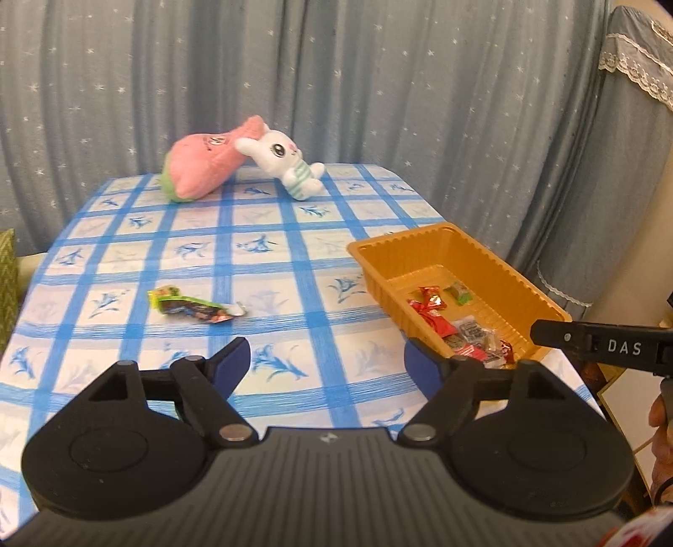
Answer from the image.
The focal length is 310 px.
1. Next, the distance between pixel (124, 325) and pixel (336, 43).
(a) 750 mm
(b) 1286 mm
a
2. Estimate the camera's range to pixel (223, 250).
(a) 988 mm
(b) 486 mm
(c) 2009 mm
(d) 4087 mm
b
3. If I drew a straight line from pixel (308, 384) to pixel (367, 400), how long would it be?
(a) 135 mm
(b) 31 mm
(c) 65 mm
c
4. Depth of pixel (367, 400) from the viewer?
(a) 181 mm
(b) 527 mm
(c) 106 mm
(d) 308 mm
d
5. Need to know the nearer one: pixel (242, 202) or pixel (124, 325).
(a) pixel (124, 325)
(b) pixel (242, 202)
a
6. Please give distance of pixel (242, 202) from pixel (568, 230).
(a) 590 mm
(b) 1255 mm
b
